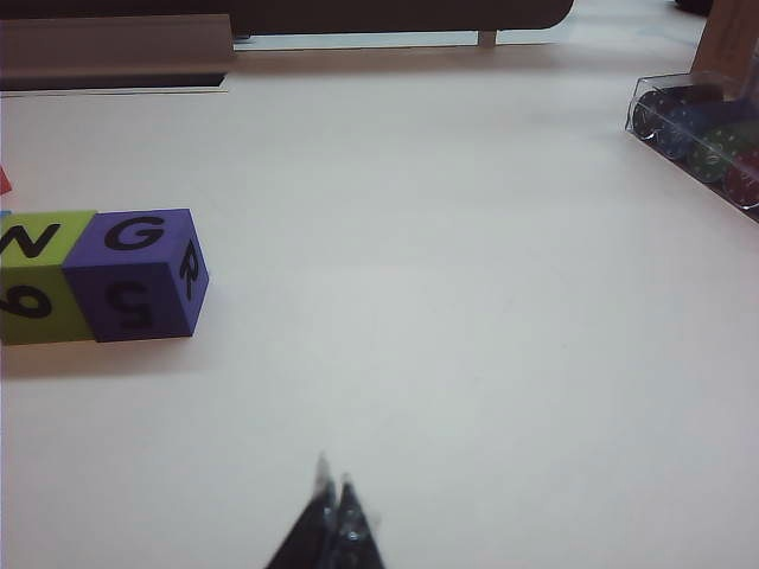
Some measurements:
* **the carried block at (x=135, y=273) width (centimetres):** 7.2
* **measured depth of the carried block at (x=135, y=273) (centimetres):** 26.4
